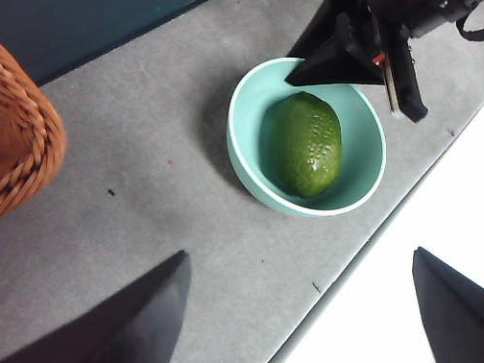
Input: What's the biggest dimension of the dark green avocado?
(A) 3.8 centimetres
(B) 0.8 centimetres
(C) 8.0 centimetres
(D) 1.8 centimetres
Output: (C)
Input: At what distance from the camera does the dark green avocado appear?
(A) 31.2 centimetres
(B) 16.2 centimetres
Output: (A)
Input: Would the dark green avocado make it through a 2 centimetres-wide passage?
(A) Yes
(B) No
Output: (B)
Input: What is the distance between the camera and the wicker basket?
(A) 16.0 centimetres
(B) 34.4 centimetres
(C) 50.4 centimetres
(D) 23.4 centimetres
Output: (D)
